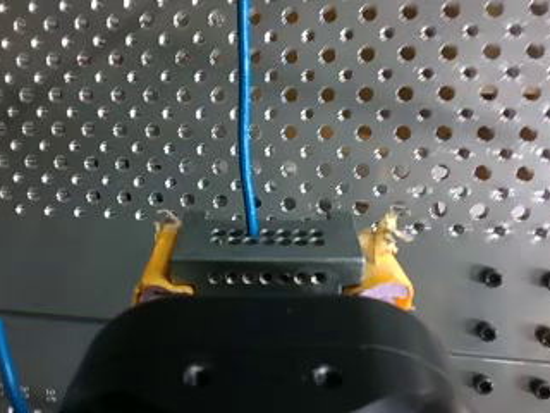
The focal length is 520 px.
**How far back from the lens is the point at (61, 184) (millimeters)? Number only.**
318

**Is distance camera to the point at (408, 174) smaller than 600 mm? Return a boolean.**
true

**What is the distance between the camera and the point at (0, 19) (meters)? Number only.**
0.311

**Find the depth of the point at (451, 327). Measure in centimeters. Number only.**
28.8

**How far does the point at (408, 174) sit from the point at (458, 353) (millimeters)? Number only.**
106

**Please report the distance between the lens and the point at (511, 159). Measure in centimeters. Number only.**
26.8

